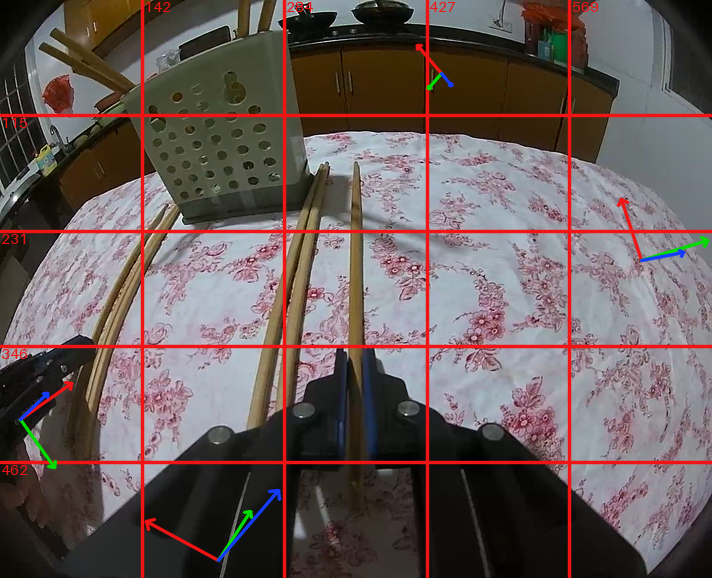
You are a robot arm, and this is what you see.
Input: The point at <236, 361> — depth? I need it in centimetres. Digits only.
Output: 14
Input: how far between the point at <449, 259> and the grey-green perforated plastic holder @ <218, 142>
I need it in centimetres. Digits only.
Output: 19
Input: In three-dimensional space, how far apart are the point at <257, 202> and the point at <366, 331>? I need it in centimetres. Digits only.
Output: 15
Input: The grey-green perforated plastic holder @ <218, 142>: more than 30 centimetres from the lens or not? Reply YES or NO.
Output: NO
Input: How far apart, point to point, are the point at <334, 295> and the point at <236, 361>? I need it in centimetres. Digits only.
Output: 7
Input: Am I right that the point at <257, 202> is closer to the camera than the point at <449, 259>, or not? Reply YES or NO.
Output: NO
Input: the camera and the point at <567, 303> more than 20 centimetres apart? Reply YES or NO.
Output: NO
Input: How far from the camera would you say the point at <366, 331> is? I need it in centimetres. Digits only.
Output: 14
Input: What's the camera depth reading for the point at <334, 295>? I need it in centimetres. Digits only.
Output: 16
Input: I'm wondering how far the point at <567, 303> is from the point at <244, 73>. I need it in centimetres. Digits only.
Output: 25
